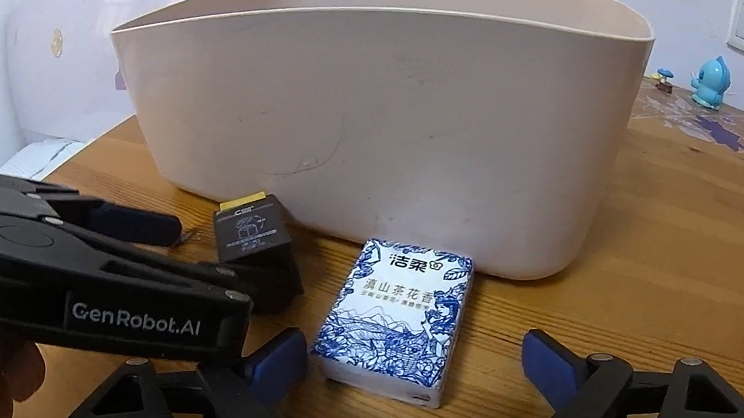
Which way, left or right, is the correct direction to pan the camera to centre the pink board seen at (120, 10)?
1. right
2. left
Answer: 2
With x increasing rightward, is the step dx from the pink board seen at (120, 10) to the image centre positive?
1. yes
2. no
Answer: 1
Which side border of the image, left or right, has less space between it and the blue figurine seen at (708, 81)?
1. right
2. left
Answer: 1
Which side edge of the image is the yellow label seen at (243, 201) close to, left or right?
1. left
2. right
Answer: 1
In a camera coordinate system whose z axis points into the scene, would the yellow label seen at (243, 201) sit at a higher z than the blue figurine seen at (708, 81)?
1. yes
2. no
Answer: 2
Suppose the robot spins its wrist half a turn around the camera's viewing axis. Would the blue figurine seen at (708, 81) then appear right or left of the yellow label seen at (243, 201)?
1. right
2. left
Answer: 2
